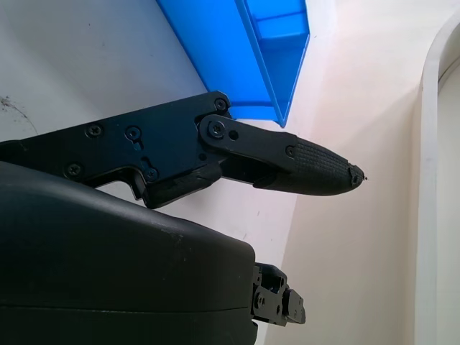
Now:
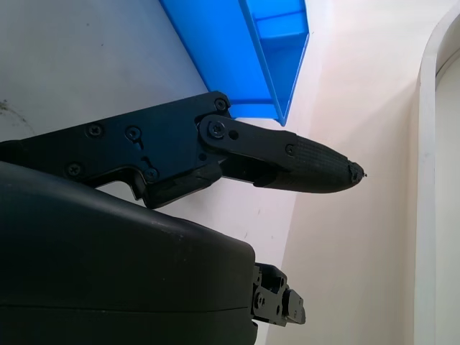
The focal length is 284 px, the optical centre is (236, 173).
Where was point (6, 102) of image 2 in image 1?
[8, 98]
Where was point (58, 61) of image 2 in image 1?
[60, 60]
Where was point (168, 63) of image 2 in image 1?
[168, 64]
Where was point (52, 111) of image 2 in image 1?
[53, 108]
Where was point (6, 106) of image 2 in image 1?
[8, 102]
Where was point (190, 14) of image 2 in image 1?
[191, 17]
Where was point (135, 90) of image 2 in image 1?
[135, 89]
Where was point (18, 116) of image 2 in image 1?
[19, 112]
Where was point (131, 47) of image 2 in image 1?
[131, 48]
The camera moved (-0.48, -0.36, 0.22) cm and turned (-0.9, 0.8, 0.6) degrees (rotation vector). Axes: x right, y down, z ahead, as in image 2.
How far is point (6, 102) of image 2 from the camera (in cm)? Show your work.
Same point in image 1: (8, 98)
Lens distortion: small
With the camera's turn undone = (8, 98) rotated by (0.9, -0.8, -0.6) degrees = (0, 95)
Shift in y = 95 − 102 = -7 px, too small to triangulate
Depth ≈ 13.4 cm
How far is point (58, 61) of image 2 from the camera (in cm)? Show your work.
Same point in image 1: (60, 60)
Lens distortion: small
With the camera's turn undone = (60, 60) rotated by (0.9, -0.8, -0.6) degrees = (52, 56)
Shift in x = 52 − 58 = -6 px, too small to triangulate
Depth ≈ 15.5 cm
